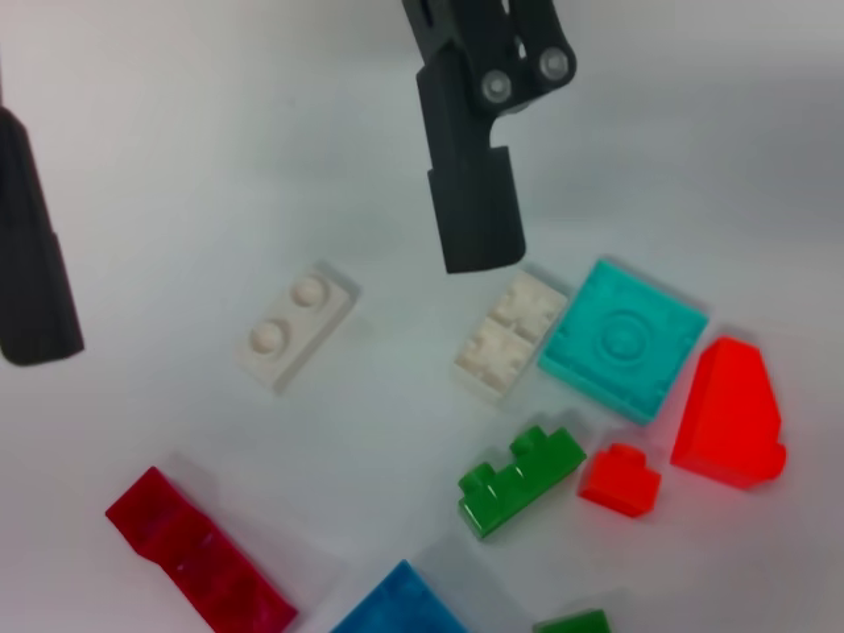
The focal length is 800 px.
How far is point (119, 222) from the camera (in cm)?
22.4
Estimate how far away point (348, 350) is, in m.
0.211
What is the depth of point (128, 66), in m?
0.241
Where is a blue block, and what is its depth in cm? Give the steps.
Position in the image: (625, 336)
Edge pixels: (568, 311), (678, 372)
Apparent size = sqrt((678 - 568)^2 + (372 - 311)^2) = 126 px
Physical size ≈ 3.1 cm
Depth = focal length * physical size / apparent size = 800 * 3.1 / 126 = 19.7 cm
